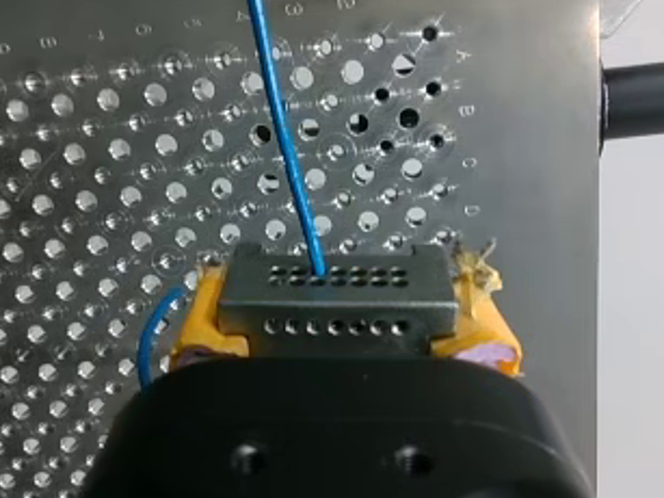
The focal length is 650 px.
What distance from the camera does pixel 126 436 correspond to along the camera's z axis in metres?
0.079

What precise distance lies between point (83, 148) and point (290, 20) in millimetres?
103

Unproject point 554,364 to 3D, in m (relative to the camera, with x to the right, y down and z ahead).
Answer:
(0.099, 0.051, 0.288)

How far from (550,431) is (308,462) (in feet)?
0.101

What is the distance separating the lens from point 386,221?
274 mm

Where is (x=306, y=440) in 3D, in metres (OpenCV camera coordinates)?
(-0.003, 0.023, 0.076)

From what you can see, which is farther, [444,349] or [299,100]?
[299,100]

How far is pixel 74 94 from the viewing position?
0.268m

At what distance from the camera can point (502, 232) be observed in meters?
0.270

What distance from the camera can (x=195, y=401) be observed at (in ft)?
0.270

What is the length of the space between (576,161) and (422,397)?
20.3cm

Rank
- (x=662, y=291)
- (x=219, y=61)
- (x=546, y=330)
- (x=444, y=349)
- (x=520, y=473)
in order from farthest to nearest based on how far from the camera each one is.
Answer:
(x=662, y=291)
(x=546, y=330)
(x=219, y=61)
(x=444, y=349)
(x=520, y=473)

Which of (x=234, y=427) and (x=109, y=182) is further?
(x=109, y=182)

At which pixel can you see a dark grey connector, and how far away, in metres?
(334,295), 0.119 metres

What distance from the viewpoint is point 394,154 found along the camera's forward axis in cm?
26.4

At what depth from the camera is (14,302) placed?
0.303 meters

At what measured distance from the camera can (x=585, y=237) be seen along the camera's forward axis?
26.8cm

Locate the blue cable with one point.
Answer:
[284,137]

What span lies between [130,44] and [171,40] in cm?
1.7
